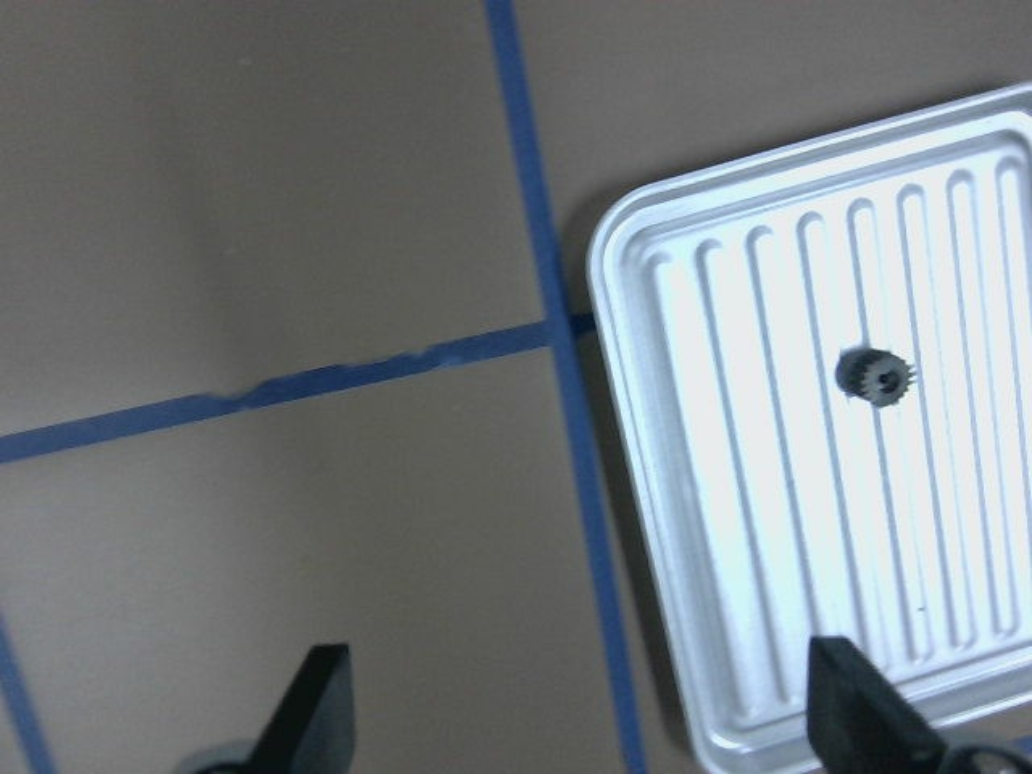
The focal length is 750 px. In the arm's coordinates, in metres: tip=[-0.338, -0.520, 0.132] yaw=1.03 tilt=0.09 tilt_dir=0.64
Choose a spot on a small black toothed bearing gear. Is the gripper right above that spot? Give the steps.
Small black toothed bearing gear: at (873, 374)
Where the gripper would land: (518, 479)
Error right in the image ≈ 0.142 m
Error up in the image ≈ 0.039 m
Image right, in the arm's axes = (cos(yaw), sin(yaw)) = (cos(1.03), sin(1.03)) = (0.515, 0.857)
Image up, in the arm's axes = (-sin(yaw), cos(yaw)) = (-0.857, 0.515)
Move = error right × image right + error up × image up = 0.142 × (0.515, 0.857) + 0.039 × (-0.857, 0.515) = (0.040, 0.142) m
Goal = tip + move = (-0.338, -0.520) + (0.040, 0.142) = (-0.298, -0.378) m
Distance to move = √(0.040² + 0.142²) = 0.148 m
Lined up (within 0.02 m)? 0.148 ≥ 0.02, so no
